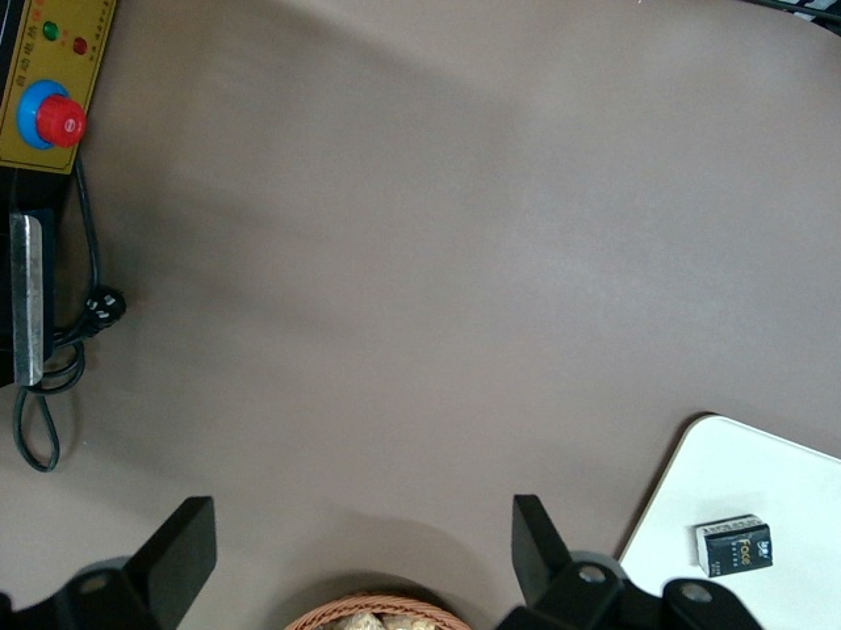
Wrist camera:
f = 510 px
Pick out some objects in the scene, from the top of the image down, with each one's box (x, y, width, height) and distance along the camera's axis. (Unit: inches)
1. yellow control box: [0, 0, 116, 173], 17.1 in
2. white board: [620, 416, 221, 214], 20.9 in
3. small black box: [695, 514, 78, 64], 20.5 in
4. brown wicker basket: [285, 593, 185, 37], 20.6 in

